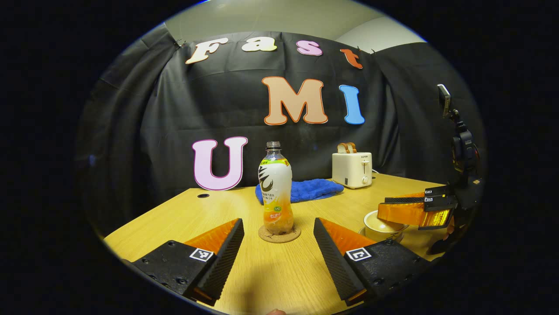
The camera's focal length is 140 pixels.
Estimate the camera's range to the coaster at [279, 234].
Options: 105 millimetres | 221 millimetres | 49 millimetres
221 millimetres
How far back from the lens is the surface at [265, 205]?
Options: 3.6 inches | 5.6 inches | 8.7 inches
8.7 inches
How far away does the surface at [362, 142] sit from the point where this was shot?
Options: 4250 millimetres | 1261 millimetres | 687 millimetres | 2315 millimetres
687 millimetres
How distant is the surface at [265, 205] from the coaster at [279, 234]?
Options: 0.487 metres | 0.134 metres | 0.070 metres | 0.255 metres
0.070 metres
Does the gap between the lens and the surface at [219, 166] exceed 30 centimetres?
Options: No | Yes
Yes
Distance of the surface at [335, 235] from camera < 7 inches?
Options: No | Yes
Yes
